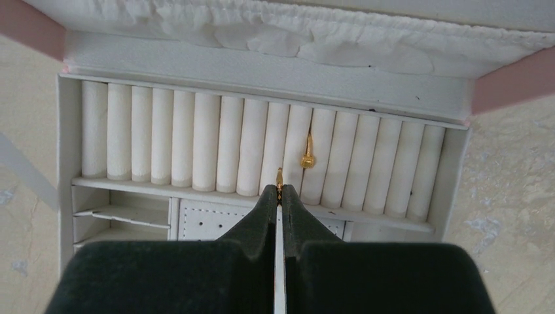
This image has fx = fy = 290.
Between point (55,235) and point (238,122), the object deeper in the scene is point (55,235).
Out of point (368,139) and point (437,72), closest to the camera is point (437,72).
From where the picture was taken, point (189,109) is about 168 mm away.
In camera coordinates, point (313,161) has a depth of 171 mm.
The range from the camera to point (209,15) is 109 mm.
